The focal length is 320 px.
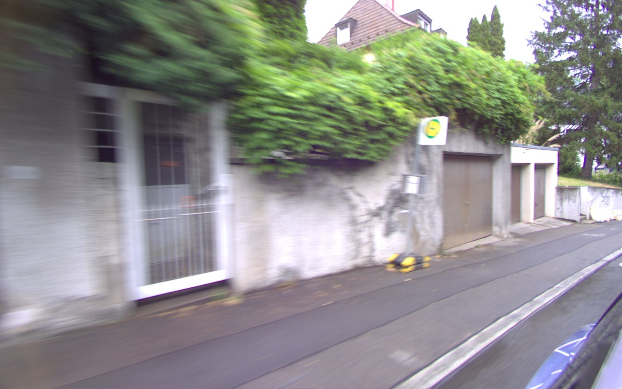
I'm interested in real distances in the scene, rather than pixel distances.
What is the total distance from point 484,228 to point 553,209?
316 inches

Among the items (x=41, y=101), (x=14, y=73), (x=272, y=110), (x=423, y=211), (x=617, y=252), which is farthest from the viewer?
(x=617, y=252)

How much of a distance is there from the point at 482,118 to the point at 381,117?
4.05 m

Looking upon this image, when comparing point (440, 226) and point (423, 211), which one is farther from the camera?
point (440, 226)

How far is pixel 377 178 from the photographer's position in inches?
228

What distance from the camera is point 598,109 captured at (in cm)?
2325

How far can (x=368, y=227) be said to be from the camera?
5569 mm

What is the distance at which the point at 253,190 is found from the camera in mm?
4168

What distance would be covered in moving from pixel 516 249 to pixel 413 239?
3.37 metres

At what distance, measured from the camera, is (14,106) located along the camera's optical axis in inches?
104

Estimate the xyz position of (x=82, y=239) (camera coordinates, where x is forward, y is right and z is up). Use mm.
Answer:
(2958, -2065, -434)

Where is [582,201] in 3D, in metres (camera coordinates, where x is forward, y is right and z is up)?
(13.84, 11.88, -0.46)

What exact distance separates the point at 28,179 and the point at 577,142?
3158 cm

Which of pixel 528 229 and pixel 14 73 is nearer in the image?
pixel 14 73

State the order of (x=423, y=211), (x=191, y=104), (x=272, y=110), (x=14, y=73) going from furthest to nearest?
(x=423, y=211)
(x=272, y=110)
(x=191, y=104)
(x=14, y=73)

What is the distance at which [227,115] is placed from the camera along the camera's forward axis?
397cm

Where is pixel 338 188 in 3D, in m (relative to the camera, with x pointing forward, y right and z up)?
(5.15, 0.51, 0.04)

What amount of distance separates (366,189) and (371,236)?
0.80m

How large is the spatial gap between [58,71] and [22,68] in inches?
9.5

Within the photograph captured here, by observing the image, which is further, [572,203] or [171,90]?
[572,203]

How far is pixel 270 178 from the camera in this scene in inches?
170

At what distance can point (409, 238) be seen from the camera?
5.90 metres

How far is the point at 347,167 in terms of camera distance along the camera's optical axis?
520 cm
